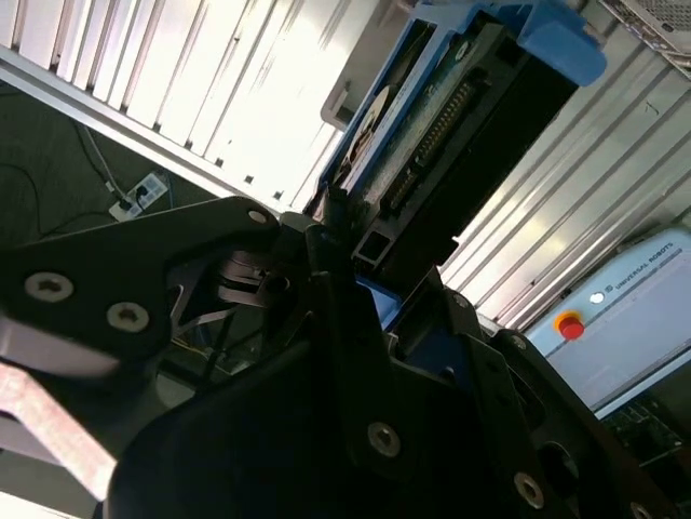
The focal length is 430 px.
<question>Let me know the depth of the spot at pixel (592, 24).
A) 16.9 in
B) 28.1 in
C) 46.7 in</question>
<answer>A)</answer>
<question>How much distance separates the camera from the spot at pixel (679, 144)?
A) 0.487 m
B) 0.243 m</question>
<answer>A)</answer>
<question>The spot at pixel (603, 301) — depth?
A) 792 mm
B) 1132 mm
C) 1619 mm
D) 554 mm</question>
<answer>D)</answer>
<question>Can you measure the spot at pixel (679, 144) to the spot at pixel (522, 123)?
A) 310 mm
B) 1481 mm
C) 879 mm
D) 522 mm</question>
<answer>D)</answer>
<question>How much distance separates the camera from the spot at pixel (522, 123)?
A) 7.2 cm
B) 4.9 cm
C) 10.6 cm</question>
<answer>C)</answer>
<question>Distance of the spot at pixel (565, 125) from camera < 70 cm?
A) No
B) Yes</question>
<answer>B)</answer>
